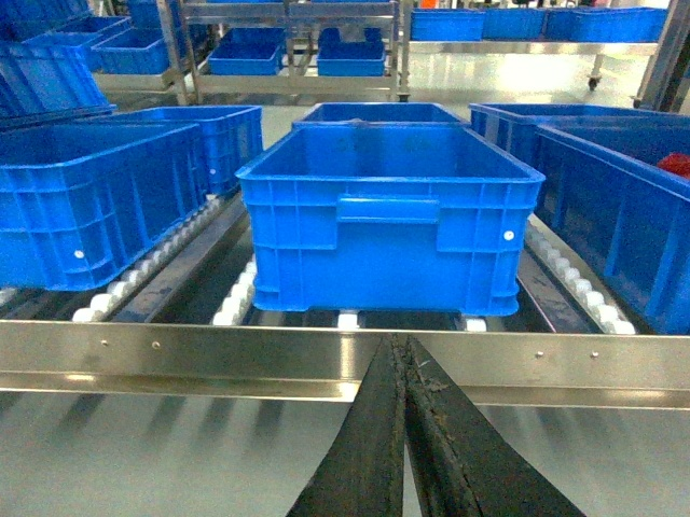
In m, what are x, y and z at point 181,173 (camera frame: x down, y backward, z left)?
(-0.174, -0.800, 0.318)

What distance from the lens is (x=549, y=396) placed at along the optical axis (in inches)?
19.05

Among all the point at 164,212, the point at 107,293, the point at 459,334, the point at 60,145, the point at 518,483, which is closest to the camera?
the point at 518,483

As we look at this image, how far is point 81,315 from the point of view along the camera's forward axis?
0.52 meters

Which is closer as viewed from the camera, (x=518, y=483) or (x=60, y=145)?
(x=518, y=483)

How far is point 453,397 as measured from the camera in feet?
0.26

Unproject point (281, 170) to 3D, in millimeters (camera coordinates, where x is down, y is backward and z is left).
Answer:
(-142, -633, 104)

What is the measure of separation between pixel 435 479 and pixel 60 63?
1.40m

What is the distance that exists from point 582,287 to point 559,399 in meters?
0.18

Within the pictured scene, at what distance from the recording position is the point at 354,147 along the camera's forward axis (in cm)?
85.6

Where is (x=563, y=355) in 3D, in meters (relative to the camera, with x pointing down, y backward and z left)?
(0.095, -0.460, -0.225)

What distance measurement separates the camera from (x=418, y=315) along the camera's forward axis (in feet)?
1.76

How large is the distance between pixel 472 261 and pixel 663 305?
22.8cm

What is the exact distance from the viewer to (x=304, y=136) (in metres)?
0.84

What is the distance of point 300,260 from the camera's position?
1.587 feet

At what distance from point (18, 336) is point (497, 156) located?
0.62 metres

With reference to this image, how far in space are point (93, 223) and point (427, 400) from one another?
0.58 meters

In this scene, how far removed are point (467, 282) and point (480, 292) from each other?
2.0 cm

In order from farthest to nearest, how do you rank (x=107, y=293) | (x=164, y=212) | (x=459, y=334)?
(x=164, y=212) → (x=107, y=293) → (x=459, y=334)

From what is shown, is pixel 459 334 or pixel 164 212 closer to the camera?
pixel 459 334

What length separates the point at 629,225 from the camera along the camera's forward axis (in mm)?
545

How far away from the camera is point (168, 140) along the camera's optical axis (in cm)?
73.9

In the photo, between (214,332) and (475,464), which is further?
(214,332)
